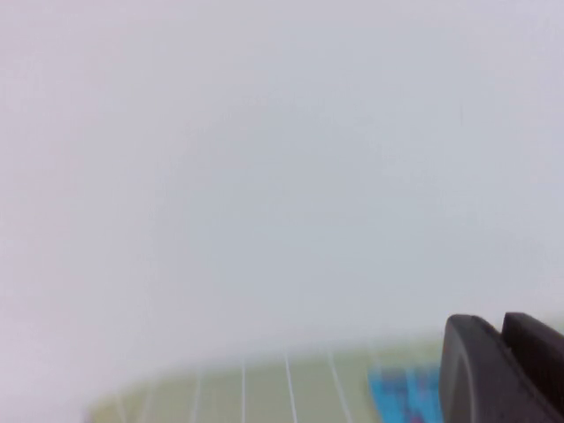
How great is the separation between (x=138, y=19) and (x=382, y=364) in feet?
1.382

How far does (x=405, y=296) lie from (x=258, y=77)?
0.296 m

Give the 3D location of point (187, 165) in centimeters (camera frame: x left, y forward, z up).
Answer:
(9.8, 55.6, 4.8)

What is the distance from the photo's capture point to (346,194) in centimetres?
58.4

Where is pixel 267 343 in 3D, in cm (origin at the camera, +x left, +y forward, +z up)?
(1.6, 61.1, -15.1)

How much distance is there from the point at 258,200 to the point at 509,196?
0.282m

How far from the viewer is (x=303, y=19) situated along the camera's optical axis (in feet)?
1.776

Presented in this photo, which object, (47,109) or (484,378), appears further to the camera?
(47,109)

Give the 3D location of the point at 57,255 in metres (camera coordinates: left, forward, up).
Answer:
(0.232, 0.562, -0.045)

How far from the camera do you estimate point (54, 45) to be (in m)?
0.516

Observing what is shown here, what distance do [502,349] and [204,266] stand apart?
0.508 metres

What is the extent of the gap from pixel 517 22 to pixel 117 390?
582mm

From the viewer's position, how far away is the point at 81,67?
1.717 ft

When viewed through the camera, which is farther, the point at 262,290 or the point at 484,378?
the point at 262,290

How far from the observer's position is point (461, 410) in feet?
0.327

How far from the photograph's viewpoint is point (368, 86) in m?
0.562

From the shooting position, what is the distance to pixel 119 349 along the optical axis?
1.964ft

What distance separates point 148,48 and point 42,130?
0.429 feet

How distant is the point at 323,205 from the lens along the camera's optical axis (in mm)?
584

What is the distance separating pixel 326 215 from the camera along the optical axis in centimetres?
58.7

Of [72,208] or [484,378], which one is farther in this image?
[72,208]
